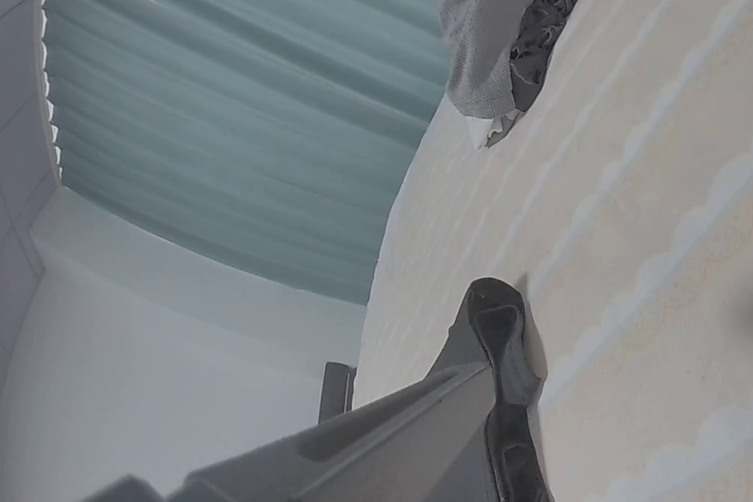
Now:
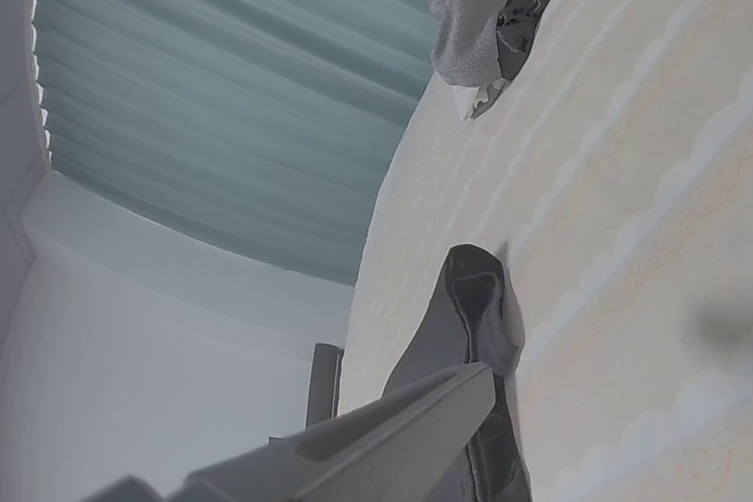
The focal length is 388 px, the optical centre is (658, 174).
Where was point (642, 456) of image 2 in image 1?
[665, 485]
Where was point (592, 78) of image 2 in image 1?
[607, 116]
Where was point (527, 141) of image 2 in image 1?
[543, 175]
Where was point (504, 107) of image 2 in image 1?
[519, 138]
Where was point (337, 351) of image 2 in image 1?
[348, 370]
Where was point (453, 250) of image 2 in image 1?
[475, 282]
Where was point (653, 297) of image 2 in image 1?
[674, 336]
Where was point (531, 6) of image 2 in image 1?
[543, 38]
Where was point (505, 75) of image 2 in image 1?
[519, 106]
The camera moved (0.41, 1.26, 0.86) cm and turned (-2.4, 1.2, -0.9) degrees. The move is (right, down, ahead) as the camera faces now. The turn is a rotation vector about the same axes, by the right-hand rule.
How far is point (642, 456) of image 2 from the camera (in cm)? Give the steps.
Same point in image 1: (665, 485)
Lens distortion: too large to triangulate
Depth by eye ≈ 12.1 cm
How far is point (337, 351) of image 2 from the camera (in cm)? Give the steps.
Same point in image 1: (348, 370)
Lens distortion: too large to triangulate
Depth by eye ≈ 188.5 cm
